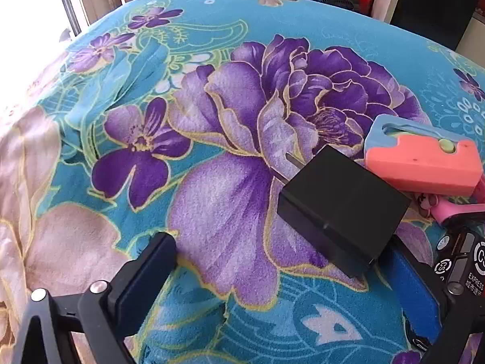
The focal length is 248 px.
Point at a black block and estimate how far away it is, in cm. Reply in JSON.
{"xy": [345, 207], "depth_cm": 10.1}
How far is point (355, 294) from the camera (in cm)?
10.3
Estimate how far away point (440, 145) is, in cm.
11.7
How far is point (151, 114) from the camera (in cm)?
14.5
